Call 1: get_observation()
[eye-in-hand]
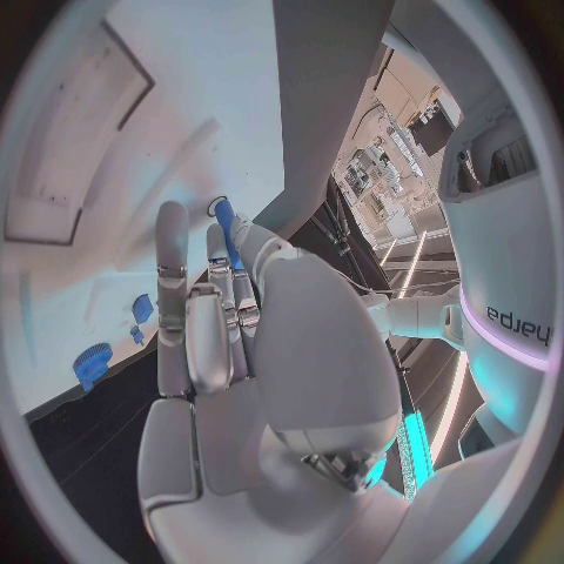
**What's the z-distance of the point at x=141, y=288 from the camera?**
0.128 m

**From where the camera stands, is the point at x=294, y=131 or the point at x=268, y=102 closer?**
the point at x=268, y=102

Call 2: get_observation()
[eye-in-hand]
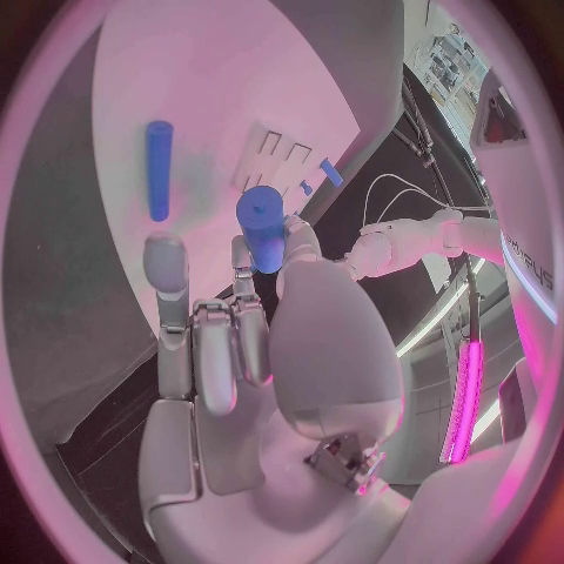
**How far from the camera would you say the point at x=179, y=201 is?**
0.104 m

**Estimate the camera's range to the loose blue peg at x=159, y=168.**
0.060 m

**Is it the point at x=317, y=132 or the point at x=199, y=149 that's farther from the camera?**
the point at x=317, y=132

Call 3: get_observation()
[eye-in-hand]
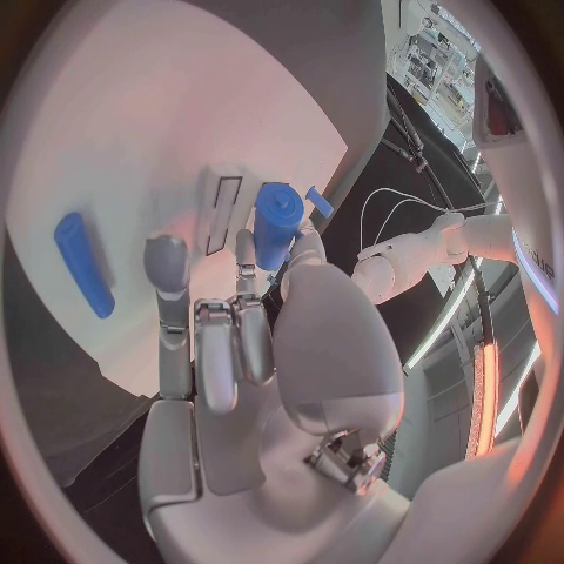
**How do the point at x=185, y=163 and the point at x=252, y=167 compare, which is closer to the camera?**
the point at x=185, y=163

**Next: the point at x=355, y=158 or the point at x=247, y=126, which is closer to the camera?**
the point at x=247, y=126

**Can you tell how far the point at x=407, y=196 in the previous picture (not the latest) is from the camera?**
0.549 m

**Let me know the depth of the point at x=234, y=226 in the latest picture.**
0.120 m

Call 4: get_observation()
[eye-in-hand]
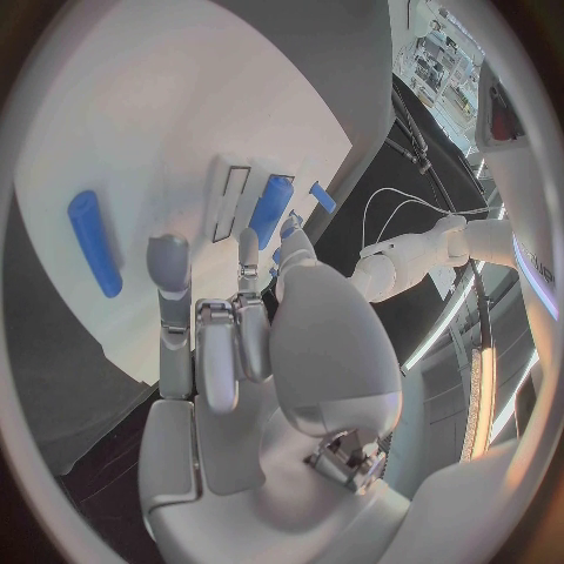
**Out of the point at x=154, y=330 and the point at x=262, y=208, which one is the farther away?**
the point at x=154, y=330

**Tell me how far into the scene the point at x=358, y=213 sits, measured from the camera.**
0.658 m

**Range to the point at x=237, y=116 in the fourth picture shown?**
0.072 m

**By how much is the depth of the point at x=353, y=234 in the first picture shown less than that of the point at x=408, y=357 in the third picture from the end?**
0.870 m

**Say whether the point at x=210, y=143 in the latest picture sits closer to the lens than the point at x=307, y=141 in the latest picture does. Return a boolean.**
true

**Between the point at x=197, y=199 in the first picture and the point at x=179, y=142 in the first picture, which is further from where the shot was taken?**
the point at x=197, y=199 in the first picture

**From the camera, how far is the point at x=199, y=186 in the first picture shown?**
0.102 m

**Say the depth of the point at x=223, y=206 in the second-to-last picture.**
0.098 m

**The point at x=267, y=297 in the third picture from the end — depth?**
1.091 m

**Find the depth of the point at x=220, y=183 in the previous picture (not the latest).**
0.083 m

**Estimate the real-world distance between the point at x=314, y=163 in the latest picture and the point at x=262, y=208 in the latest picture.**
0.113 m

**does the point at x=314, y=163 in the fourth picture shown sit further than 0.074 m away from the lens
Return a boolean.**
true

